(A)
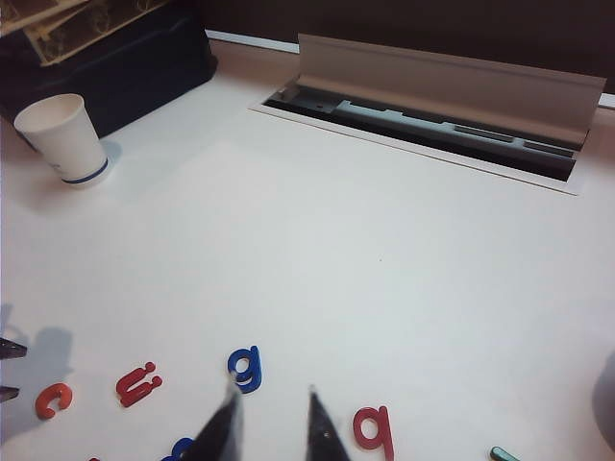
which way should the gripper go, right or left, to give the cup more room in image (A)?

right

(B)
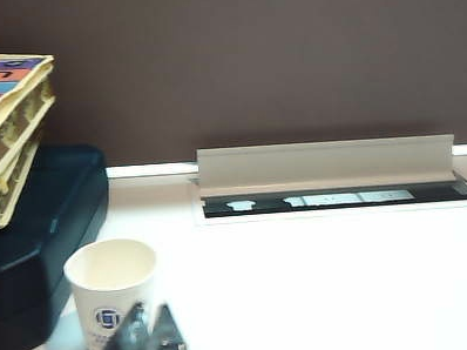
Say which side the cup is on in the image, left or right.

left

